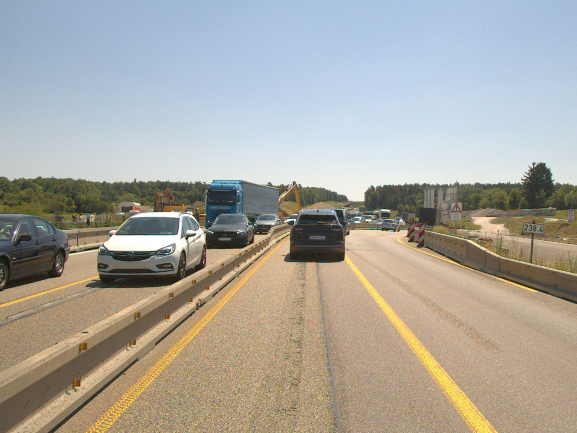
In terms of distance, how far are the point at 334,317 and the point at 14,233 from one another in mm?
7915

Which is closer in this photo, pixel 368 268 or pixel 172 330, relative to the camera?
pixel 172 330

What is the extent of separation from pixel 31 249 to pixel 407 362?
959 cm

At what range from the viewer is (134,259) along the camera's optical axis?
13.2 m

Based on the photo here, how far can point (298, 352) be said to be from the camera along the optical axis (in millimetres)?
6816

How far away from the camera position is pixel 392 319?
8.66 metres

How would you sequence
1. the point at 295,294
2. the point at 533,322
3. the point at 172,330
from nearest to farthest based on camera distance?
the point at 172,330 → the point at 533,322 → the point at 295,294

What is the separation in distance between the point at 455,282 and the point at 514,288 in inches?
53.1

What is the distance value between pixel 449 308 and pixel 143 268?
21.3 ft

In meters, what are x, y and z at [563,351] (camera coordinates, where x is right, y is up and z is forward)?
(3.16, -1.48, 6.85)

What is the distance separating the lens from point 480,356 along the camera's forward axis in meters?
6.54

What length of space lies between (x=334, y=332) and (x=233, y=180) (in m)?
43.3

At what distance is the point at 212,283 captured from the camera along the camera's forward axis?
37.1ft

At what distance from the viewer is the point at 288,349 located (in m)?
6.74

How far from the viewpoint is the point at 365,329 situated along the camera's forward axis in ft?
26.1

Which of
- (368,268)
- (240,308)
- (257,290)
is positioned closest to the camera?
(240,308)

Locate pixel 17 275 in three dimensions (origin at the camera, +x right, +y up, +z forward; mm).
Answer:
(-5497, -1131, 12699)

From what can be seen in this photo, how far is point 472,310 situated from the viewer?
32.3 ft

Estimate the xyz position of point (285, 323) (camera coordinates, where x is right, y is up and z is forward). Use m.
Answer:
(-0.03, -1.40, 8.42)

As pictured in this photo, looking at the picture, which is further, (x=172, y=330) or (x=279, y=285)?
(x=279, y=285)

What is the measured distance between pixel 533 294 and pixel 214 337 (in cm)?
753

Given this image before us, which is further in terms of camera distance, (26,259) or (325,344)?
(26,259)

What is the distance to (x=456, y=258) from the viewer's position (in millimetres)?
22147
